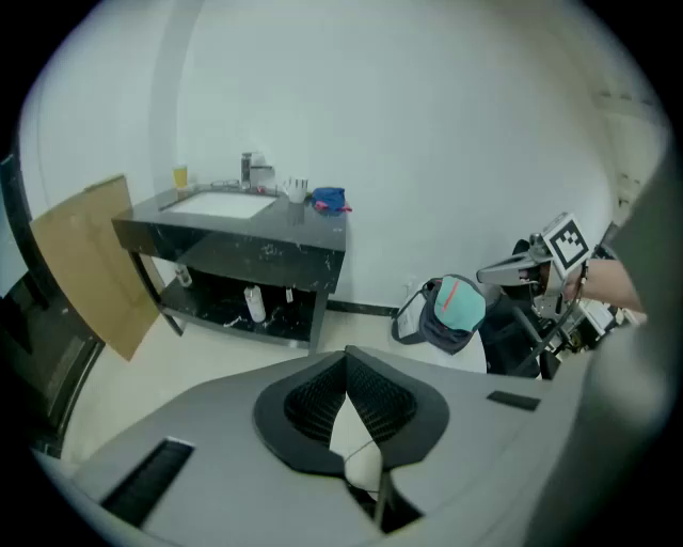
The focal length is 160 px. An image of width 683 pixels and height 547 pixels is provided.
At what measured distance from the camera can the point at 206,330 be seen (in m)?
0.825

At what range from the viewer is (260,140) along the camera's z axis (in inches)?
23.23

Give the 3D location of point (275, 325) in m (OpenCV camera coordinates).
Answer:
(-0.308, 0.244, 0.670)

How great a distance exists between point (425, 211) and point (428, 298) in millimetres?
482

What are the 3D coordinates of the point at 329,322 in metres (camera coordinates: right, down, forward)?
(-0.106, 0.350, 1.067)

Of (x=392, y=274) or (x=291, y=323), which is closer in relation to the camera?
(x=291, y=323)

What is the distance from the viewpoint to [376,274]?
41.71 inches

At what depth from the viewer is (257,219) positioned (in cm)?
42.5

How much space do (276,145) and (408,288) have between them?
120.4 centimetres

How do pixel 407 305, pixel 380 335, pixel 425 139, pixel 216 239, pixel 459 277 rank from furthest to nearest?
pixel 380 335 > pixel 407 305 > pixel 459 277 > pixel 425 139 > pixel 216 239

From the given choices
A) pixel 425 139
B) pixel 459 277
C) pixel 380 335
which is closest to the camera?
pixel 425 139

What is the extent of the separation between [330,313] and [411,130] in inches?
46.44

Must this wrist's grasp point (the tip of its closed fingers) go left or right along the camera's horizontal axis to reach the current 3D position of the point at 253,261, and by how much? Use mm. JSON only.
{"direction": "left", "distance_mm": 245}

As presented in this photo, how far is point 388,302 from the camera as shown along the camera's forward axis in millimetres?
1236

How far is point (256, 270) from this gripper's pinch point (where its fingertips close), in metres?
0.384

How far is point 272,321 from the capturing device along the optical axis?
682 mm

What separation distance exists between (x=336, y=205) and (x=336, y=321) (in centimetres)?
76.9

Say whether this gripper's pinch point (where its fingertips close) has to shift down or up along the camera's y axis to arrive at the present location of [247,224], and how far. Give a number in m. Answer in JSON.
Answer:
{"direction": "up", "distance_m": 0.178}

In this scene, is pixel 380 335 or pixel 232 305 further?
pixel 380 335

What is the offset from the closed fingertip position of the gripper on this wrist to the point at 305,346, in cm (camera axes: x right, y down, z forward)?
(-17.9, 27.9, 54.8)

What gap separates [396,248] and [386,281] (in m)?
0.259

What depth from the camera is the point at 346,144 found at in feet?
2.071

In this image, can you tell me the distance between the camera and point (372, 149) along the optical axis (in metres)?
0.643

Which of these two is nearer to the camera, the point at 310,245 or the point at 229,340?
the point at 310,245

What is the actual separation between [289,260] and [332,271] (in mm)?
113

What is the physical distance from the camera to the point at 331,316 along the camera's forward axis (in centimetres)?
110.5

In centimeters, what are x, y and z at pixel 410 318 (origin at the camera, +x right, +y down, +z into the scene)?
(36.9, 27.0, 85.0)
